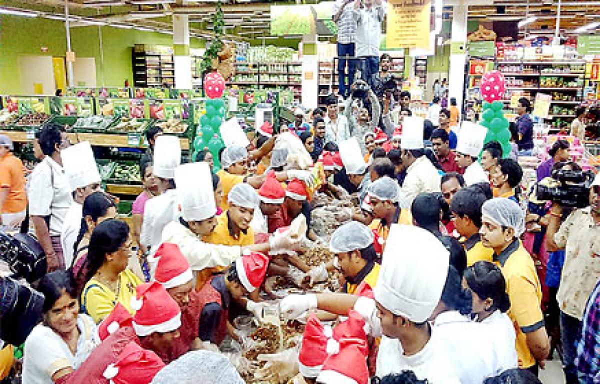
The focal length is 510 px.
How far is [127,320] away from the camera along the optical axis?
2.10m

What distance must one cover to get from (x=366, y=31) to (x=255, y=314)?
4771 millimetres

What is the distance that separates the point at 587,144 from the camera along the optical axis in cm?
723

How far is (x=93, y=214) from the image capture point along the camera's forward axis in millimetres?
3049

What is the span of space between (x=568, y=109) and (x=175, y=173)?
1269cm

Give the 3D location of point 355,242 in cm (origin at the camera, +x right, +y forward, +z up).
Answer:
(27, 243, -24)

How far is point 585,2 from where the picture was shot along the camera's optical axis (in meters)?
13.5

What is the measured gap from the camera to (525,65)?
13.1m

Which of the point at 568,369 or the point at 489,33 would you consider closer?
the point at 568,369

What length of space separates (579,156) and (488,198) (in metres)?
2.69

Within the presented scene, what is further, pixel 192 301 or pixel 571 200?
pixel 571 200

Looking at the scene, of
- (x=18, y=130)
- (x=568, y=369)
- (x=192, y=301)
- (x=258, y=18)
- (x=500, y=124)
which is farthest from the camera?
(x=258, y=18)

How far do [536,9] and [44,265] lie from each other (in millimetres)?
16921

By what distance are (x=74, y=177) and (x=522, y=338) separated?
3192 millimetres

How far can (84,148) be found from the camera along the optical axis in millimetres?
3914

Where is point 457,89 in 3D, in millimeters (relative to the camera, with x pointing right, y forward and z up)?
(4250, 13688, 2763)

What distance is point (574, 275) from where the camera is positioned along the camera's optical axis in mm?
2793

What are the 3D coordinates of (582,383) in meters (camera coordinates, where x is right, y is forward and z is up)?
(1.20, 2.16, -0.82)

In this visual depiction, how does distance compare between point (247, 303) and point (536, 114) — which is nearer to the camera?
point (247, 303)

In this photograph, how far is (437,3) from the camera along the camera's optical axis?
9.41 meters

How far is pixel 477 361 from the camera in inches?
69.7

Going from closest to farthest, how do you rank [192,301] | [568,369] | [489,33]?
[192,301] < [568,369] < [489,33]

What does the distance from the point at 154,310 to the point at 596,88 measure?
1258 cm
